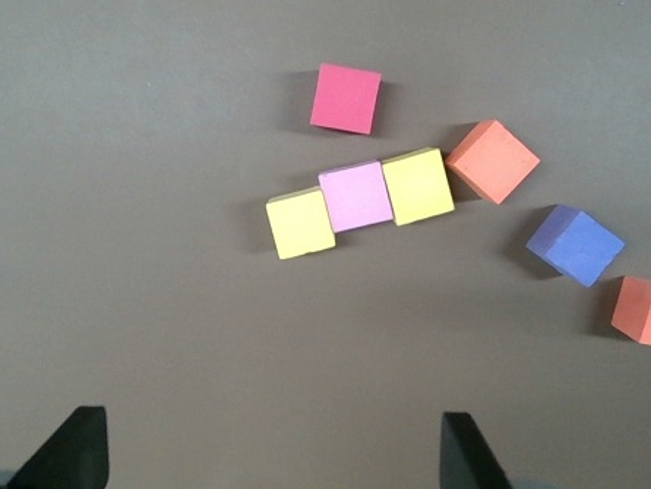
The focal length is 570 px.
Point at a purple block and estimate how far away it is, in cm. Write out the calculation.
Pixel: (356, 191)
Edges: (327, 203), (387, 189)
Apparent size = √((387 − 327)² + (203 − 189)²) = 62 px
Actual size ≈ 6.2 cm
Depth = focal length × actual size ÷ apparent size = 570 × 6.2 ÷ 62 = 57.0 cm
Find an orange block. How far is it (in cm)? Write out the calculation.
Pixel: (492, 161)
Edges: (469, 185), (514, 137)
Apparent size = √((514 − 469)² + (185 − 137)²) = 66 px
Actual size ≈ 6.4 cm
Depth = focal length × actual size ÷ apparent size = 570 × 6.4 ÷ 66 = 55.3 cm
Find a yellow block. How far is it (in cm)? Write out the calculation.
Pixel: (300, 224)
Edges: (293, 194), (308, 252)
Apparent size = √((308 − 293)² + (252 − 194)²) = 60 px
Actual size ≈ 6.1 cm
Depth = focal length × actual size ÷ apparent size = 570 × 6.1 ÷ 60 = 58.0 cm
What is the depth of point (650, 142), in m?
0.616
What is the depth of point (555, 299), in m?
0.644
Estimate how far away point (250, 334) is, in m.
0.657
